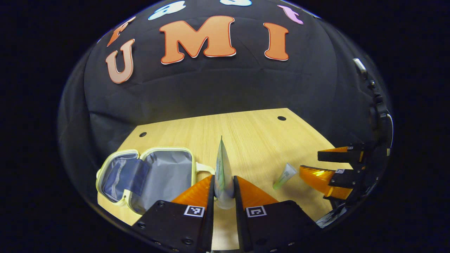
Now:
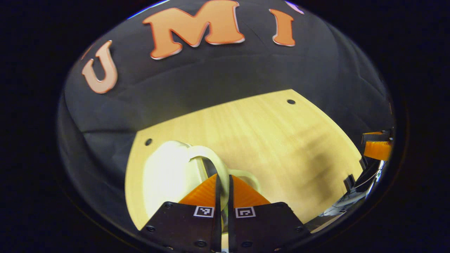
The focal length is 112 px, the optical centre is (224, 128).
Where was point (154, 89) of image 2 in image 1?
[159, 89]
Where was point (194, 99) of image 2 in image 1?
[190, 105]
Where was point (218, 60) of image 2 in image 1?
[213, 72]
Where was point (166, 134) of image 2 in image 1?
[159, 132]
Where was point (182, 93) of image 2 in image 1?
[180, 97]
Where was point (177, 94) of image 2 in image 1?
[176, 98]
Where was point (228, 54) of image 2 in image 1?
[222, 67]
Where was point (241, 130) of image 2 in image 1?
[224, 137]
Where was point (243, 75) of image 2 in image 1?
[235, 88]
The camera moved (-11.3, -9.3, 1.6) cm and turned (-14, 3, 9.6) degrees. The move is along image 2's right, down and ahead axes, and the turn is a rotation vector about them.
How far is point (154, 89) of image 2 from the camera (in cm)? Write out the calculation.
In image 1: (159, 89)
Lens distortion: too large to triangulate
Depth by eye ≈ 40.9 cm
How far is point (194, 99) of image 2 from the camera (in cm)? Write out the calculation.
In image 1: (190, 105)
Lens distortion: too large to triangulate
Depth by eye ≈ 54.4 cm
